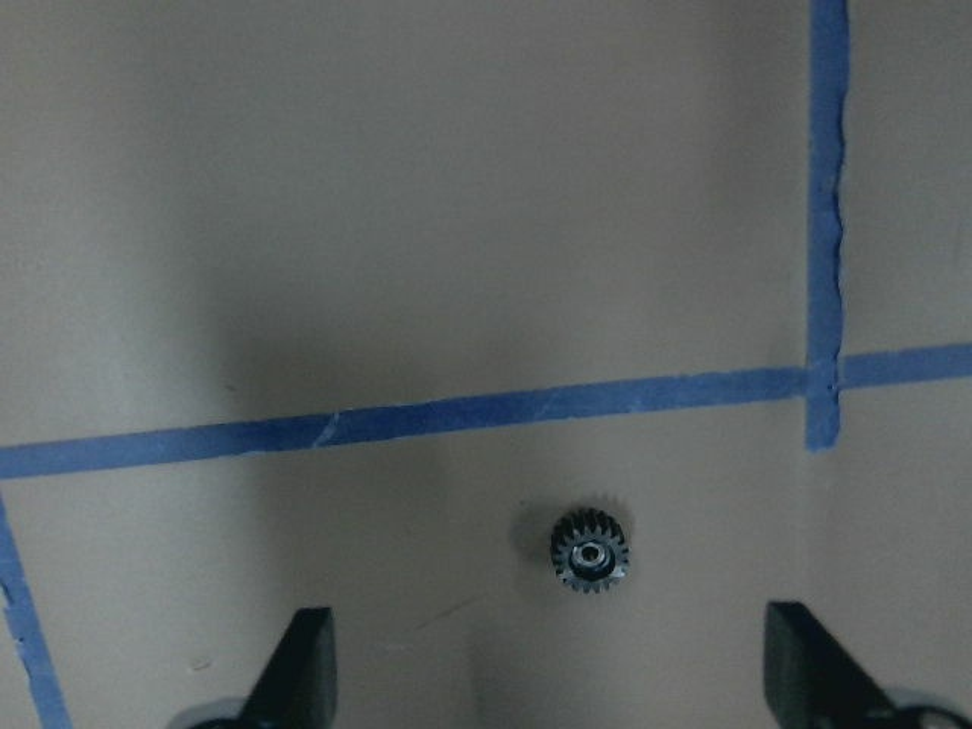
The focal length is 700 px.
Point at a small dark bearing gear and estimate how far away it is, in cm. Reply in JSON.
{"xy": [588, 550], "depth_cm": 20.6}
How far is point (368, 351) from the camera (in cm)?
19.5
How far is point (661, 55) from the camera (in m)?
0.17
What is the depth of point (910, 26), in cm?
17.4
